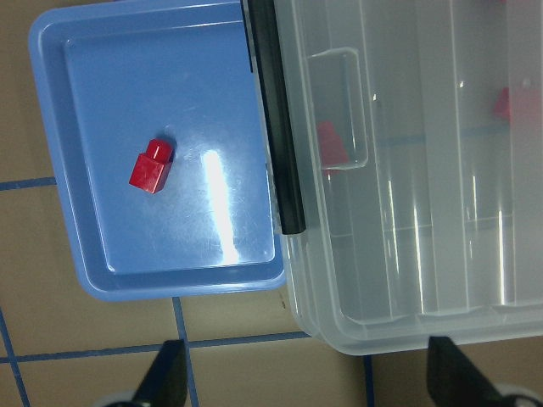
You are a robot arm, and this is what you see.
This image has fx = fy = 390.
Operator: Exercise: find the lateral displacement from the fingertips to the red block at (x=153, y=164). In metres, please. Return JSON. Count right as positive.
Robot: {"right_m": -0.146}
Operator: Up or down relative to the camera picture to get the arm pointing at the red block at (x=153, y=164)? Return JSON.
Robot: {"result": "up"}
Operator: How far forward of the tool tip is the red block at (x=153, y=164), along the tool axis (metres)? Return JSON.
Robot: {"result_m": 0.281}
